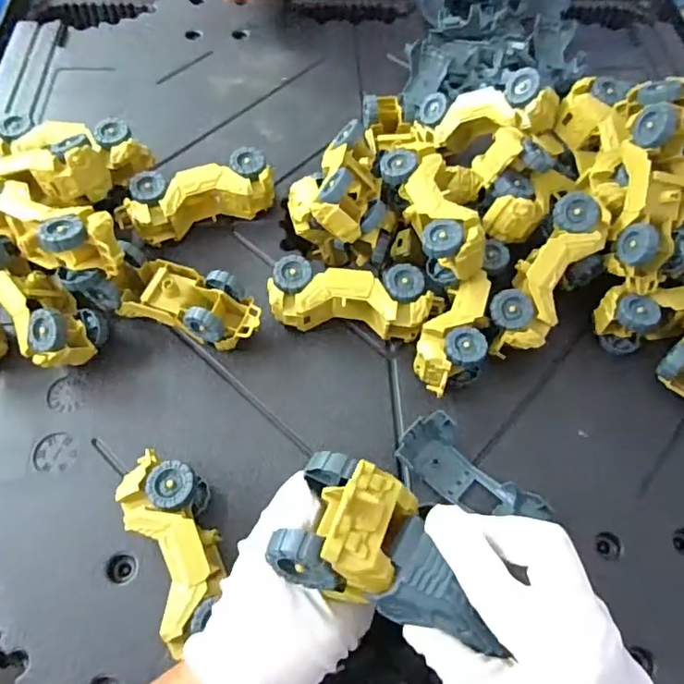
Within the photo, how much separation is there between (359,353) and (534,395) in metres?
0.181

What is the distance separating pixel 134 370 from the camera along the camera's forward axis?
0.540m

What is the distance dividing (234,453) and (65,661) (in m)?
0.206

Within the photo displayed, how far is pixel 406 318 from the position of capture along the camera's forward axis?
0.527m

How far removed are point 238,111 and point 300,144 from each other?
98 millimetres

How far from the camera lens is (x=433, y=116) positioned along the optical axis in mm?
653

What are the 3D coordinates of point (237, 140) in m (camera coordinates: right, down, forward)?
(-0.134, -0.257, 0.691)

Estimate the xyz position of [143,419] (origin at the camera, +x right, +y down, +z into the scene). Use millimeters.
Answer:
(-190, 74, 520)

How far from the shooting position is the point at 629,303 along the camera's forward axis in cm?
52.7

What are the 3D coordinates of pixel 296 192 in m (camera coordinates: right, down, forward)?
(-0.052, -0.169, 0.613)

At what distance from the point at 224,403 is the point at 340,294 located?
0.513 ft

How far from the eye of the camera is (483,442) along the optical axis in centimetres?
52.2

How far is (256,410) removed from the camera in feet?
1.734

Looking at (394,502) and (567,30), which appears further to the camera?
(567,30)

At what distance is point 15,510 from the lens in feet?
1.564

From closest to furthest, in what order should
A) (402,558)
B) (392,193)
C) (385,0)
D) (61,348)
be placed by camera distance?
(402,558)
(61,348)
(392,193)
(385,0)

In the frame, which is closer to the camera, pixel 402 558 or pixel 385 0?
pixel 402 558

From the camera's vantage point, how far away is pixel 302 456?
508 millimetres

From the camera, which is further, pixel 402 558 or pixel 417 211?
pixel 417 211

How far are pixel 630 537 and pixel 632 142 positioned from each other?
367 millimetres

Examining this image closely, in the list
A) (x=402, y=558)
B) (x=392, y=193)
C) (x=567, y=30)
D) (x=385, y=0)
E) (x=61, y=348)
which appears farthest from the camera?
(x=385, y=0)

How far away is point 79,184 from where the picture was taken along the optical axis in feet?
1.776

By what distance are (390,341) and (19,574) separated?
393mm
